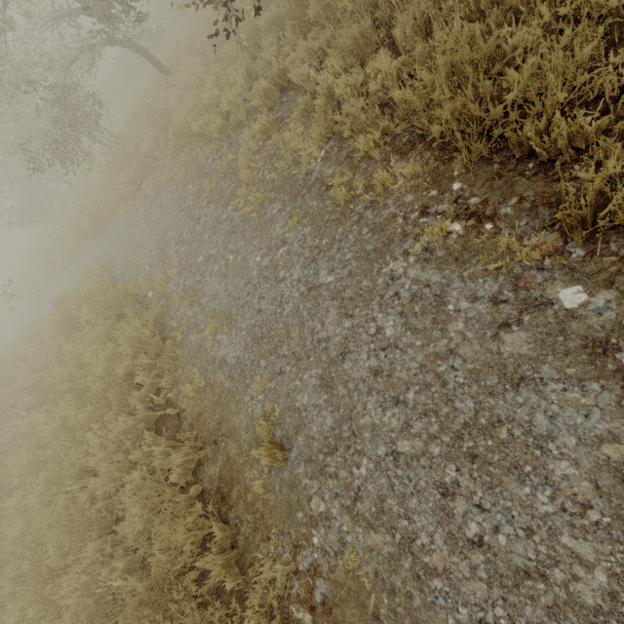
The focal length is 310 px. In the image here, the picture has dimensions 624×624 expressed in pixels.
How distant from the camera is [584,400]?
1864 mm

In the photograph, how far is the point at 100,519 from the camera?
169 inches

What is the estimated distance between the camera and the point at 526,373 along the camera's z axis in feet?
6.86

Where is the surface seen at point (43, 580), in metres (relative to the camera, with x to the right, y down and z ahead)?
(-3.39, 3.39, 3.93)

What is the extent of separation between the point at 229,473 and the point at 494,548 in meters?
2.57

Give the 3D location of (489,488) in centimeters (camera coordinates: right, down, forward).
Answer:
(114, 113, 199)

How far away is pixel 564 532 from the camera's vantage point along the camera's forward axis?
5.65 feet

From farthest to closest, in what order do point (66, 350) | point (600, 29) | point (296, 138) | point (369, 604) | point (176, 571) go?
point (66, 350), point (296, 138), point (176, 571), point (600, 29), point (369, 604)

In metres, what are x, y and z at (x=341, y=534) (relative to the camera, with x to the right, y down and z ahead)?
(0.23, 1.75, 2.46)

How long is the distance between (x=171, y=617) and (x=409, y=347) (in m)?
3.58

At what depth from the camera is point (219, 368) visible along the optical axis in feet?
13.9

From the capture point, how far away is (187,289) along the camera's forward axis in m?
5.73

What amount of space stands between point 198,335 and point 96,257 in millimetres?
9129

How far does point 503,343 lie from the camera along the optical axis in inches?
88.0

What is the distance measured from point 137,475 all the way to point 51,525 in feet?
8.82

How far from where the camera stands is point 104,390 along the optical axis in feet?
18.1

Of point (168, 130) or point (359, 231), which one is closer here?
point (359, 231)

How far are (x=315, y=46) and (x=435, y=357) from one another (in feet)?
19.0

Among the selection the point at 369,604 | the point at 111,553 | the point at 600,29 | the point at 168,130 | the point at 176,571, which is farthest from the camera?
the point at 168,130

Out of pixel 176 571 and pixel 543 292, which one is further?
pixel 176 571

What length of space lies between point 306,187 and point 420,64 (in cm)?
192

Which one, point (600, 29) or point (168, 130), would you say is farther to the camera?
point (168, 130)

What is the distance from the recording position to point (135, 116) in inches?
515
